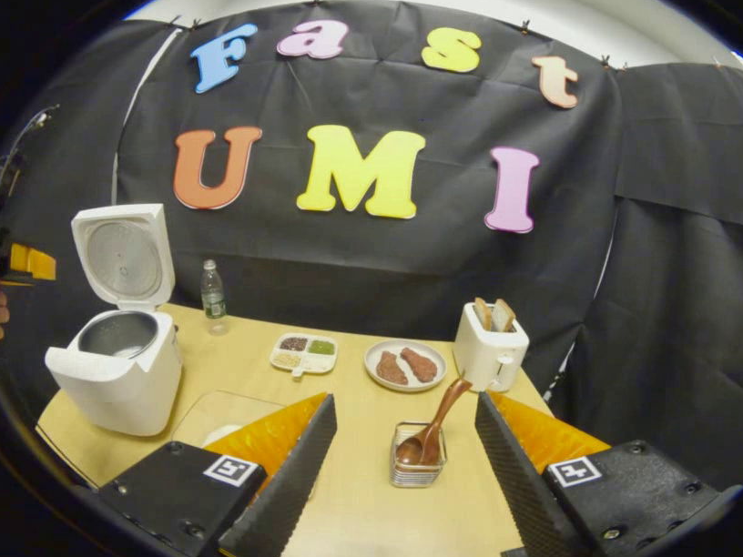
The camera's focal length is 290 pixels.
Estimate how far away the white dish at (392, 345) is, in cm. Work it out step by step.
Physical span ≈ 20.3 cm
Edges: (365, 365), (446, 365)
Span in pixels = 446 - 365 = 81 px
Distance = focal length * physical span / span in pixels = 290 * 20.3 / 81 = 72.7 cm
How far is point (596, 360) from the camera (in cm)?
90.2
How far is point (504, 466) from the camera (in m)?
0.091
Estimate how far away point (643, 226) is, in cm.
75.8
